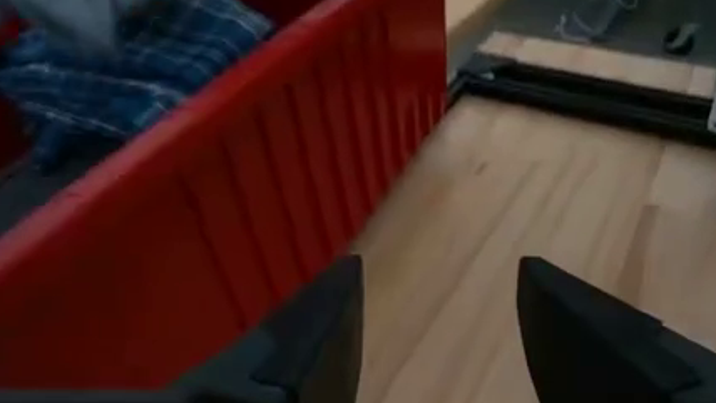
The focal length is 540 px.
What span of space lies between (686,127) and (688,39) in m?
2.155

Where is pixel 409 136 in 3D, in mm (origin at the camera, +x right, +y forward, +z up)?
(49, 515, 62)

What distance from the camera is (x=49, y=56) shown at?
43.2 cm

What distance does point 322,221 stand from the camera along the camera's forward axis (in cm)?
40.3

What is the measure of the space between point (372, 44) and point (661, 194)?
325mm

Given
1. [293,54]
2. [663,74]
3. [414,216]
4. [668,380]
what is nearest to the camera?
[668,380]

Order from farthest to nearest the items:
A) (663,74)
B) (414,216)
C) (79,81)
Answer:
(663,74) → (414,216) → (79,81)

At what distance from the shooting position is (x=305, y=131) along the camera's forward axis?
351 millimetres

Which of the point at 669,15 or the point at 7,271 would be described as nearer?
the point at 7,271

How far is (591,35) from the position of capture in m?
2.519

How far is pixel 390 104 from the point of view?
1.501 ft

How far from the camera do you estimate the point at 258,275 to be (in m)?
0.353

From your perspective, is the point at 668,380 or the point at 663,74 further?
the point at 663,74

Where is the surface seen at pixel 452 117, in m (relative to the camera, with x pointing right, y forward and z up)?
(0.117, 0.659, 0.103)

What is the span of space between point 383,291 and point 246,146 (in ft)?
0.699

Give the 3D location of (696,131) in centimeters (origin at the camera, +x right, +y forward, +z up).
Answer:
(36.4, 55.2, 7.5)

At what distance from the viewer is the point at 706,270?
43.4cm

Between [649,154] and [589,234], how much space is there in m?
0.148

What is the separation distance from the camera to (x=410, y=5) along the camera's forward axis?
0.442 metres

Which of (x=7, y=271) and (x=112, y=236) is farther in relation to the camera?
(x=112, y=236)

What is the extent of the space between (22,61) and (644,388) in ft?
1.637

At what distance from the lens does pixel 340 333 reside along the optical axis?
0.258 feet

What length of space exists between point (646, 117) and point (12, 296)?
0.601 m
